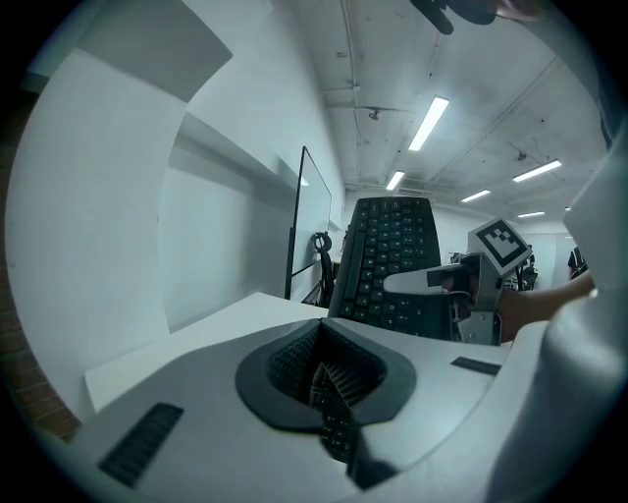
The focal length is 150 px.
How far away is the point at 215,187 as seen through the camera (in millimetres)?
621

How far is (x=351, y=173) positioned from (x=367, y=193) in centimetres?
120.1

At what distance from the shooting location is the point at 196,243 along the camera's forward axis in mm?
574

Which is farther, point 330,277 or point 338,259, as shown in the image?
point 338,259

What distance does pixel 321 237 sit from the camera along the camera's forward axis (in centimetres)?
130.5

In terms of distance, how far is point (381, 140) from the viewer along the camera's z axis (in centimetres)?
251.4

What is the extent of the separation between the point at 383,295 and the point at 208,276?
2.610 feet

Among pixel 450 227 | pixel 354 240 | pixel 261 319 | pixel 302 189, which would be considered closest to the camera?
pixel 354 240

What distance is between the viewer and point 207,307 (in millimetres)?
649

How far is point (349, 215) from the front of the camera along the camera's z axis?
4.860 meters

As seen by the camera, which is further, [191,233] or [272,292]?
[272,292]

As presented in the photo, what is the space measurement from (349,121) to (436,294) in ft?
9.475

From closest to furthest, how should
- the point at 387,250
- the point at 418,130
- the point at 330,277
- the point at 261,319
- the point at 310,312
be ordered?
the point at 387,250
the point at 261,319
the point at 310,312
the point at 330,277
the point at 418,130

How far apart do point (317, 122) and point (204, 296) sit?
2029mm

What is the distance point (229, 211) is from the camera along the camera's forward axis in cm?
73.7

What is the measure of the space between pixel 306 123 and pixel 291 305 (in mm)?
1577

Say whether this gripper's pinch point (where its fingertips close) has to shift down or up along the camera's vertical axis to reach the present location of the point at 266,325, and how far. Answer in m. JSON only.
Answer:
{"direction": "down", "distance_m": 0.226}

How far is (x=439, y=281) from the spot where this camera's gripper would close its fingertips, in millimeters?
132

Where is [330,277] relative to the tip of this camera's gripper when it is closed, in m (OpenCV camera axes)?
(0.104, 0.176, 1.117)

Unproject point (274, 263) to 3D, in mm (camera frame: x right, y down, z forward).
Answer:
(-377, 120, 1282)

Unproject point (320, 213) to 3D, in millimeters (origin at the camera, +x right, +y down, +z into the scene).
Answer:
(36, -373, 1487)

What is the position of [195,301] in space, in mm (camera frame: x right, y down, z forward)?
(-584, 246, 580)

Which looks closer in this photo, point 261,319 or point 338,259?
point 261,319

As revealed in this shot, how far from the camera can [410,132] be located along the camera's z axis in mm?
2051

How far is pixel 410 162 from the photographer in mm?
3076

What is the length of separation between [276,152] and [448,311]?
3.478 feet

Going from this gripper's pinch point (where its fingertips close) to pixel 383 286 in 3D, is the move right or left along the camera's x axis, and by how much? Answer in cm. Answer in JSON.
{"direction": "right", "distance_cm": 8.1}
